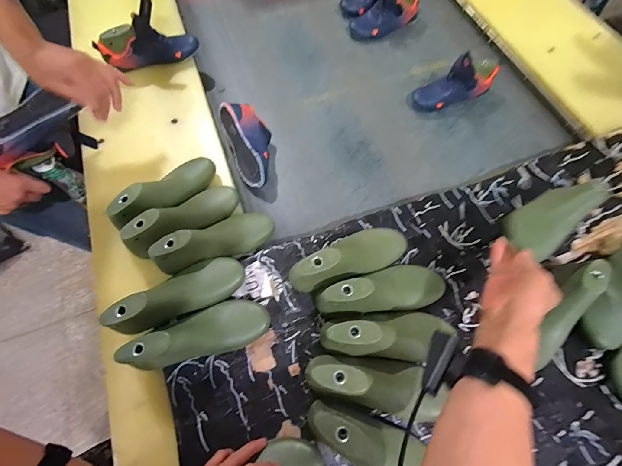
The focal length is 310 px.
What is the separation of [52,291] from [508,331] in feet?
4.976

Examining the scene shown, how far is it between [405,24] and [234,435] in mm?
1031

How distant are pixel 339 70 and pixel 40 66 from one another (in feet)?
1.950

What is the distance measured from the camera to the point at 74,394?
3.704ft

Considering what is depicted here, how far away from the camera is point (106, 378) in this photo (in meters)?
0.462

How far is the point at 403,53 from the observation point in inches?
32.93

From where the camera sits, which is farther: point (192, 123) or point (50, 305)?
point (50, 305)

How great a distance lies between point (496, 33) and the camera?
0.846 m

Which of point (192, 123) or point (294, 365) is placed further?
point (192, 123)

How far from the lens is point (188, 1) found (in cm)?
90.1

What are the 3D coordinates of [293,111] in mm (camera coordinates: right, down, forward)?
(-41, -287, 742)

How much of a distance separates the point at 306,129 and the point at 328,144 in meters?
0.067

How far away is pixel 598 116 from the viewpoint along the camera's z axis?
729mm

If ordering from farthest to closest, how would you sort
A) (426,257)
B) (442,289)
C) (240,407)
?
(426,257), (442,289), (240,407)

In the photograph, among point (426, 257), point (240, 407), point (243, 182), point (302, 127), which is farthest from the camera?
point (302, 127)

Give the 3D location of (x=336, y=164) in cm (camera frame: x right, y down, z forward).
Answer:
(5.7, -15.2, 69.9)

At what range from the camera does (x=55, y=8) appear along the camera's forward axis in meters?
1.233

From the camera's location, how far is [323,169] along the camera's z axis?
2.265 ft

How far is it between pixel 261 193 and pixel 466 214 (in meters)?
0.398

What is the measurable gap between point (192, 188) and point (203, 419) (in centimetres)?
37.2

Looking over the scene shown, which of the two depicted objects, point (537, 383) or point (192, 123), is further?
point (192, 123)

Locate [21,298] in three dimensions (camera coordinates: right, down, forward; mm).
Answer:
(-1121, 252, 1217)

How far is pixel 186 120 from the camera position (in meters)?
0.698
